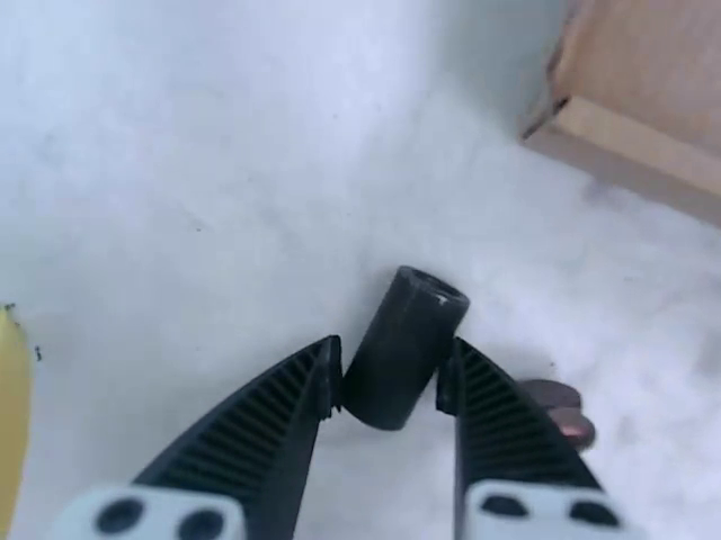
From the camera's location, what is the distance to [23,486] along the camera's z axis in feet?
0.497

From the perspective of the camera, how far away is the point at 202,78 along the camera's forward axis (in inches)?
4.93

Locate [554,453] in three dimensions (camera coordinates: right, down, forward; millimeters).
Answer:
(31, 31, 86)

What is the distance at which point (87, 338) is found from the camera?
0.142 m

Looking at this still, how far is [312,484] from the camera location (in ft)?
0.458

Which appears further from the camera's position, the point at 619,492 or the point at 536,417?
the point at 619,492

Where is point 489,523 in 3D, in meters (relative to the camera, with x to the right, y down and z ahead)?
(0.017, 0.036, 0.072)

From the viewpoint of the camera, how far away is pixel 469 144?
0.390ft

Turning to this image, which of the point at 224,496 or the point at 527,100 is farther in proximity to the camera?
the point at 527,100

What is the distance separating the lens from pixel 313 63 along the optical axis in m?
0.121

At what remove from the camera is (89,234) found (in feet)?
0.448

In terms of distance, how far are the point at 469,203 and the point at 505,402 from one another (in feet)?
0.155

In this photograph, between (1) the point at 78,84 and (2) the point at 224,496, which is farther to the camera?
(1) the point at 78,84

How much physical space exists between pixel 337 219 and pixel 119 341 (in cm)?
7.0

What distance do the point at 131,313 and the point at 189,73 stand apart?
65mm

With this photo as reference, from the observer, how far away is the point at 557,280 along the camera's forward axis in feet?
0.398

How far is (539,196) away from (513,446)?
0.059 metres

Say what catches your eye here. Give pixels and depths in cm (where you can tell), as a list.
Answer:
- reddish-brown bolt (558,414)
- black sleeve (406,326): 11.7 cm
